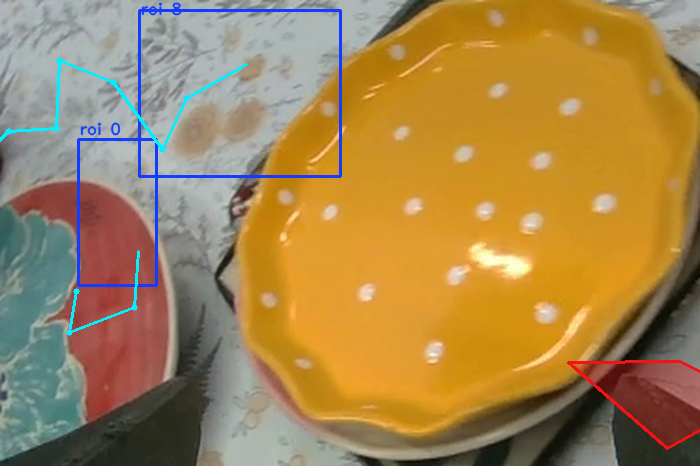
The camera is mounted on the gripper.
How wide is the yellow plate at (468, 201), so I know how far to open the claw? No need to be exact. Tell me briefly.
Around 190 mm, I'd say.
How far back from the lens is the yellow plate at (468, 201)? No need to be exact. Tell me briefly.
Somewhere near 291 mm.
